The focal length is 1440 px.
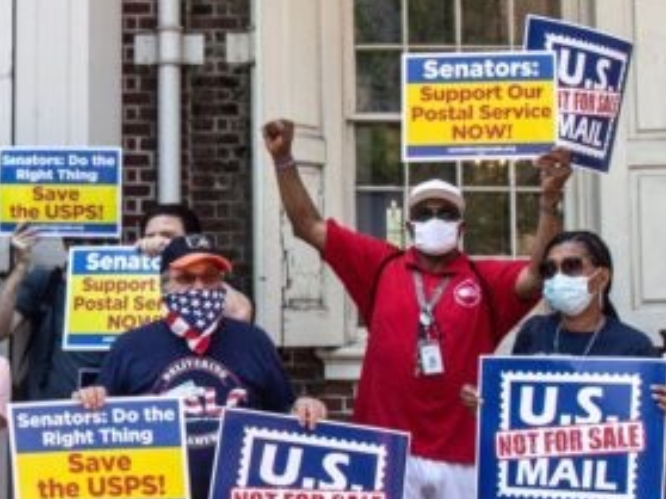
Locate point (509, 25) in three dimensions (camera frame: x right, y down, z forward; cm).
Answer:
(91, -117, 768)

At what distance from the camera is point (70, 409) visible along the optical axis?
4384 millimetres

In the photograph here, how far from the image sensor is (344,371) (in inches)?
280

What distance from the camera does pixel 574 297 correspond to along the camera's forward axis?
4.71 metres

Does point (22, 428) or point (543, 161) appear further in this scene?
point (543, 161)

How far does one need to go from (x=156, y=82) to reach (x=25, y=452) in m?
3.14

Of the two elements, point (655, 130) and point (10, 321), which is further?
point (655, 130)

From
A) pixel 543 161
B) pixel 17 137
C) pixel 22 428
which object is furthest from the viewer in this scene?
pixel 17 137

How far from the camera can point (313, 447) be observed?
4.49 metres

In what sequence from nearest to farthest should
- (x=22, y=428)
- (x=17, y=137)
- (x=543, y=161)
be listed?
(x=22, y=428)
(x=543, y=161)
(x=17, y=137)

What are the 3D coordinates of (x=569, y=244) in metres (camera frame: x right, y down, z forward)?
(0.74, -0.02, 4.71)

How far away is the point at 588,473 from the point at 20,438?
172 cm

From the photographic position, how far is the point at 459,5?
7614mm

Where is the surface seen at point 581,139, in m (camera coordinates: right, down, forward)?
(0.92, -0.42, 5.61)

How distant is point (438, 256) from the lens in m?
5.41

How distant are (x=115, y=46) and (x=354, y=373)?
1989 mm

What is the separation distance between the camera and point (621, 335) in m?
4.75

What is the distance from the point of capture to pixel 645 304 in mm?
7385

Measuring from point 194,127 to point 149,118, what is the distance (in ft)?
0.77

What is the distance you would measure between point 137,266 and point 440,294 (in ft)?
3.94

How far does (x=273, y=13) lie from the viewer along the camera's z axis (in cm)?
704

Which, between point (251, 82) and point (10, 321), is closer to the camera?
point (10, 321)

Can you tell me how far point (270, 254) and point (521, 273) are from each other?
1.80 metres
